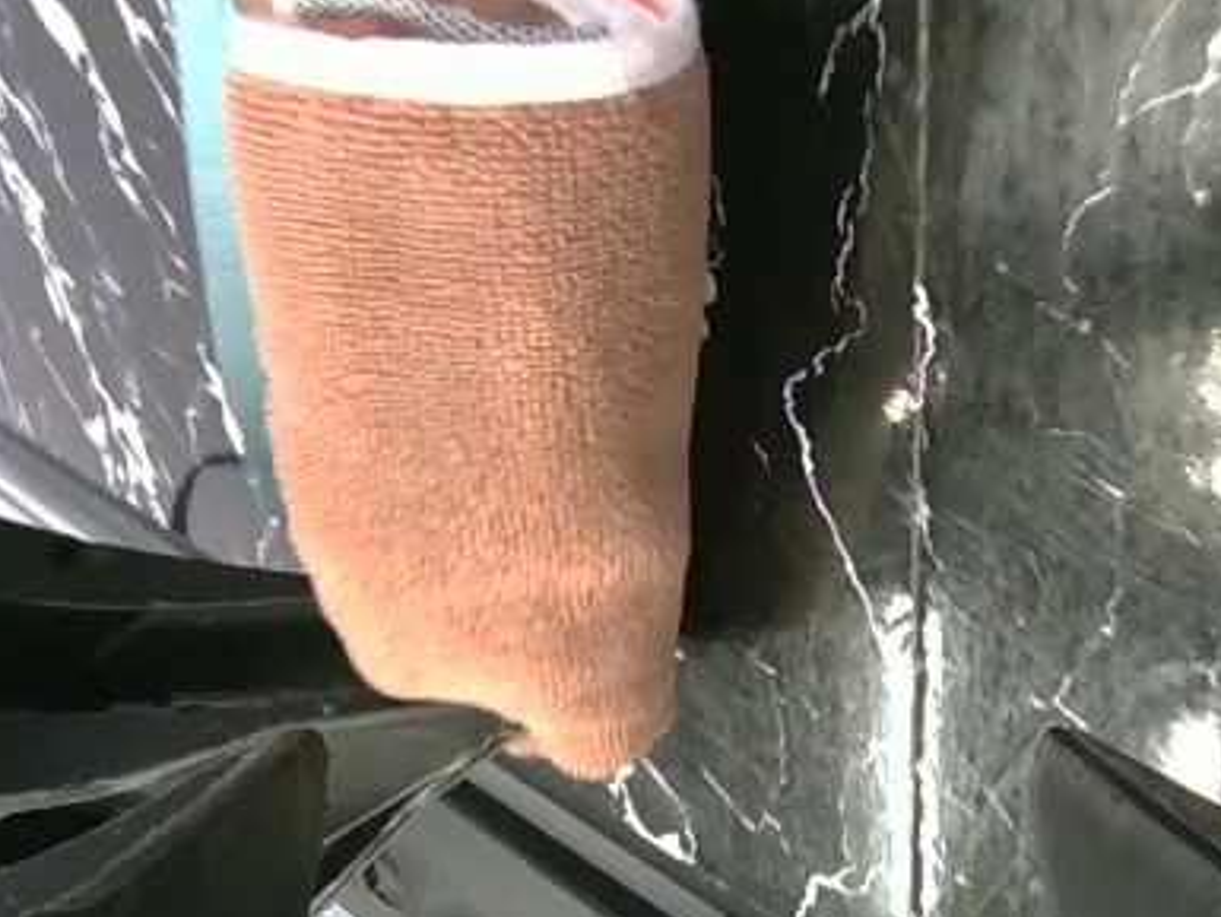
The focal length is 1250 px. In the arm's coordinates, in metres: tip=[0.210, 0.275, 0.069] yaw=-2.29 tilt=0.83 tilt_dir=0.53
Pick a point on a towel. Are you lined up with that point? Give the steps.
Towel: pixel (464, 96)
Where the gripper would land if lowered straight down: (974, 554)
Gap right in the picture: about -0.041 m
Gap up in the picture: about 0.068 m
Picture right, in the arm's axes = (cos(yaw), sin(yaw)) = (cos(-2.29), sin(-2.29)) = (-0.659, -0.752)
Picture up, in the arm's axes = (-sin(yaw), cos(yaw)) = (0.752, -0.659)
Move = gap right * picture right + gap up * picture up = -0.041 * (-0.659, -0.752) + 0.068 * (0.752, -0.659) = (0.078, -0.014) m
Target = tip + move = (0.210, 0.275) + (0.078, -0.014) = (0.288, 0.261) m
Length of the move = sqrt(0.078^2 + (-0.014)^2) = 0.079 m
Lined up (within 0.02 m)? 0.079 >= 0.02, so no
